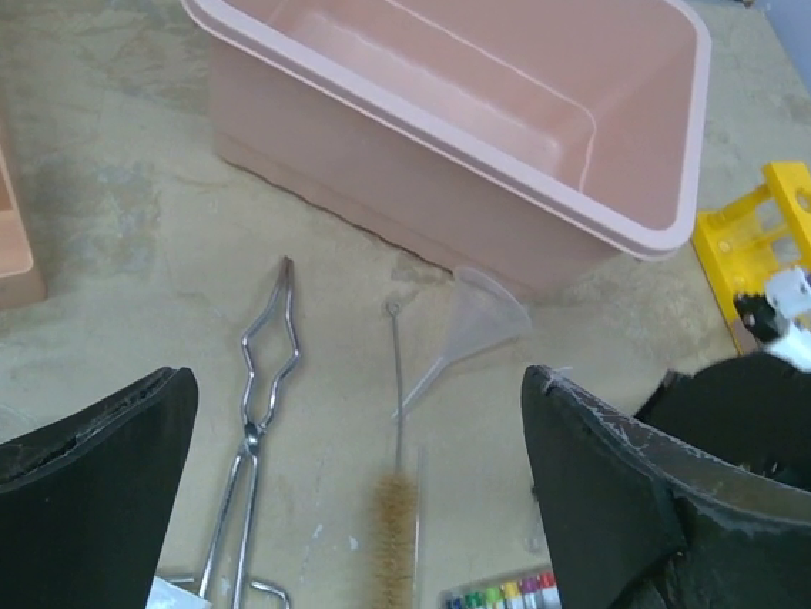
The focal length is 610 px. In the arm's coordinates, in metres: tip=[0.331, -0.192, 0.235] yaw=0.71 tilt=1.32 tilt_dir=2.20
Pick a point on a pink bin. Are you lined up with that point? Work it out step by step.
Pink bin: pixel (461, 72)
Going straight down, the gripper lands at: (247, 499)
Error right in the picture ≈ 0.133 m
Error up in the picture ≈ 0.326 m
Picture right, in the arm's axes = (cos(yaw), sin(yaw)) = (cos(0.71), sin(0.71)) = (0.758, 0.652)
Picture up, in the arm's axes = (-sin(yaw), cos(yaw)) = (-0.652, 0.758)
Move = error right * picture right + error up * picture up = 0.133 * (0.758, 0.652) + 0.326 * (-0.652, 0.758) = (-0.112, 0.334) m
Goal = tip + move = (0.331, -0.192) + (-0.112, 0.334) = (0.219, 0.142) m
Distance to move = sqrt((-0.112)^2 + 0.334^2) = 0.352 m
Lined up (within 0.02 m)? 0.352 >= 0.02, so no
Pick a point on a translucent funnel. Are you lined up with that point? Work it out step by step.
Translucent funnel: pixel (491, 320)
Going straight down, the gripper lands at: (247, 499)
Error right in the picture ≈ 0.154 m
Error up in the picture ≈ 0.124 m
Picture right, in the arm's axes = (cos(yaw), sin(yaw)) = (cos(0.71), sin(0.71)) = (0.758, 0.652)
Picture up, in the arm's axes = (-sin(yaw), cos(yaw)) = (-0.652, 0.758)
Move = error right * picture right + error up * picture up = 0.154 * (0.758, 0.652) + 0.124 * (-0.652, 0.758) = (0.036, 0.194) m
Goal = tip + move = (0.331, -0.192) + (0.036, 0.194) = (0.367, 0.002) m
Distance to move = sqrt(0.036^2 + 0.194^2) = 0.197 m
Lined up (within 0.02 m)? 0.197 >= 0.02, so no
